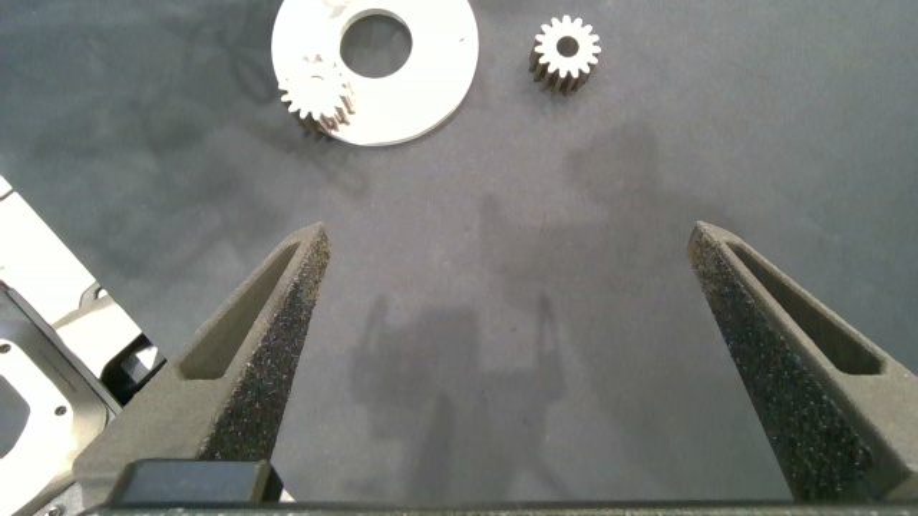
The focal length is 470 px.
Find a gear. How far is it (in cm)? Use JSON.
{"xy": [565, 50], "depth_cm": 30.4}
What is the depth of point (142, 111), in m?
0.310
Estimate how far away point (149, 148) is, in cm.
30.7
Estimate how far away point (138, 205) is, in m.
0.303
